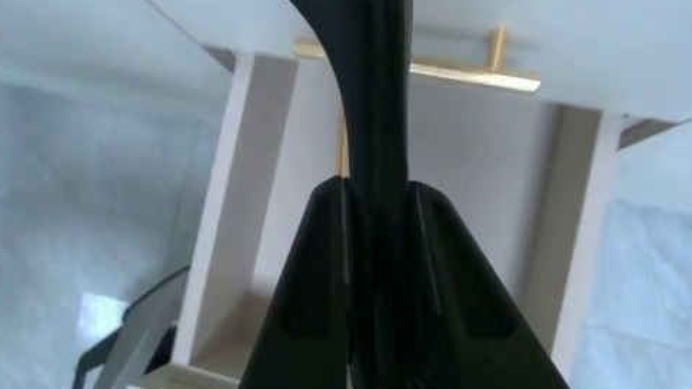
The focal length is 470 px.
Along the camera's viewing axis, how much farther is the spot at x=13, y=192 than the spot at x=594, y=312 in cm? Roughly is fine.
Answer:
Relative to the camera, the spot at x=13, y=192 is deeper than the spot at x=594, y=312 by 18 cm.
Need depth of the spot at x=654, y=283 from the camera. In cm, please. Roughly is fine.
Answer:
By my estimate, the spot at x=654, y=283 is 88 cm from the camera.
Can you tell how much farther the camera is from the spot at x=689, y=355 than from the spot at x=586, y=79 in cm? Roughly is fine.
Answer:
The difference in camera distance, the spot at x=689, y=355 minus the spot at x=586, y=79, is 53 cm.
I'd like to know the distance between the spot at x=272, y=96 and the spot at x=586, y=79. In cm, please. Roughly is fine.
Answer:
The distance of the spot at x=272, y=96 from the spot at x=586, y=79 is about 32 cm.
